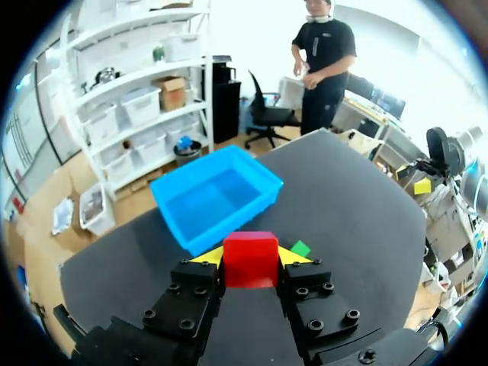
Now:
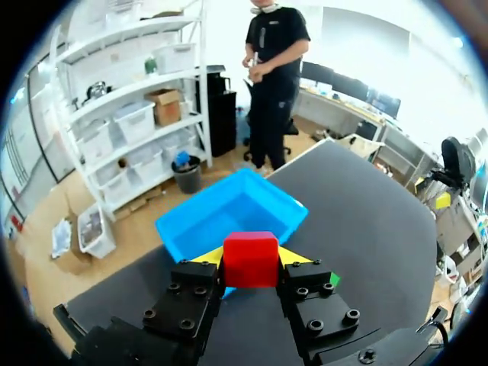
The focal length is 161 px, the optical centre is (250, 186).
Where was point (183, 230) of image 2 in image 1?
[175, 196]
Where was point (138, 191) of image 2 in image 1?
[140, 171]
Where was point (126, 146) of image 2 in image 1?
[131, 128]
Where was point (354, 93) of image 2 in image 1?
[359, 91]
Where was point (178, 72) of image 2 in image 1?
[185, 60]
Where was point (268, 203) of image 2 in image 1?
[251, 178]
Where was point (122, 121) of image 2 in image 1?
[128, 105]
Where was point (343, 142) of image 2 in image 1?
[342, 137]
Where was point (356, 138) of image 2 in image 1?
[355, 133]
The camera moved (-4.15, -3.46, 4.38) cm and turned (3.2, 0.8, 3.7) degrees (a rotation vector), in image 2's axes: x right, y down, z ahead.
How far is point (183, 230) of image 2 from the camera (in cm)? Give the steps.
Match in image 1: (175, 196)
Lens distortion: too large to triangulate
Depth by eye ≈ 29.6 cm
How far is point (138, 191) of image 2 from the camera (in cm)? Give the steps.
Match in image 1: (140, 171)
Lens distortion: too large to triangulate
Depth by eye ≈ 110.9 cm
